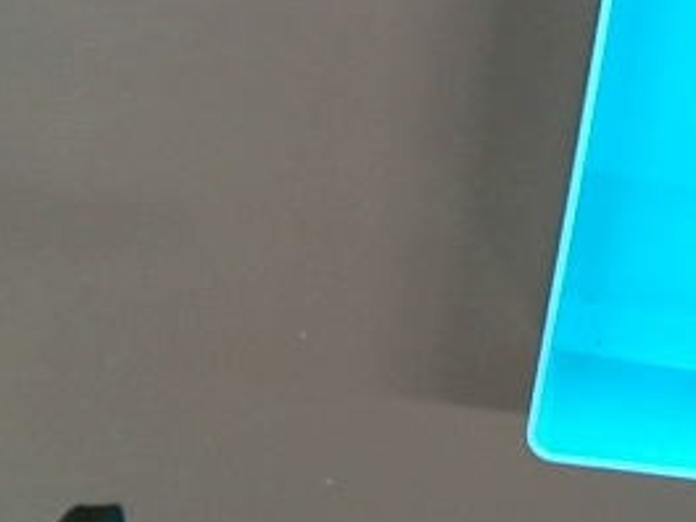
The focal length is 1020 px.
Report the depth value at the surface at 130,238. 599mm
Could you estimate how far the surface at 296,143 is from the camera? 563mm
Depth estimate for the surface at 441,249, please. 572mm
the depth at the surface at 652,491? 606mm
